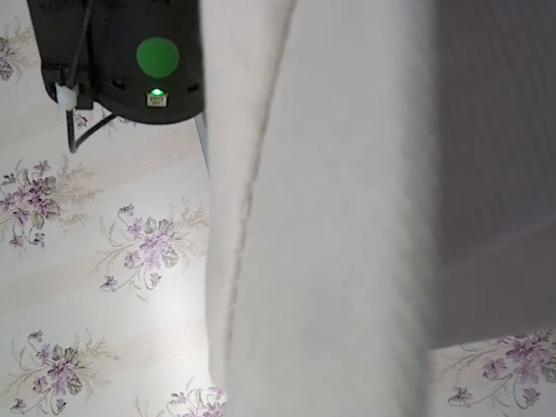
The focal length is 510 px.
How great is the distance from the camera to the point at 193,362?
24.86 inches

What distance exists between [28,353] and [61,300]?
0.088 meters

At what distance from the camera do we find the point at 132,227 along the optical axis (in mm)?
677

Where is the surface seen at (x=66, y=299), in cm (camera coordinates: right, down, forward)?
(-29.9, 12.0, 67.6)

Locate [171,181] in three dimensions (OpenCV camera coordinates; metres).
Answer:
(-0.146, -0.031, 0.677)

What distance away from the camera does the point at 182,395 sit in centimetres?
62.7

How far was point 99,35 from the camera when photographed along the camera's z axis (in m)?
0.182

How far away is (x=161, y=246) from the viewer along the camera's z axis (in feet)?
2.181

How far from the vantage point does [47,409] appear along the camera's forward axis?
65.3 cm

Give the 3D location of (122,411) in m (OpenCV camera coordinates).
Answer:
(-0.210, 0.254, 0.636)

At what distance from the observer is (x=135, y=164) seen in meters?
0.689

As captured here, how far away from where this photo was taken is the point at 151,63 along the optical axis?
19.0cm

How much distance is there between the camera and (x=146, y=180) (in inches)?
26.88
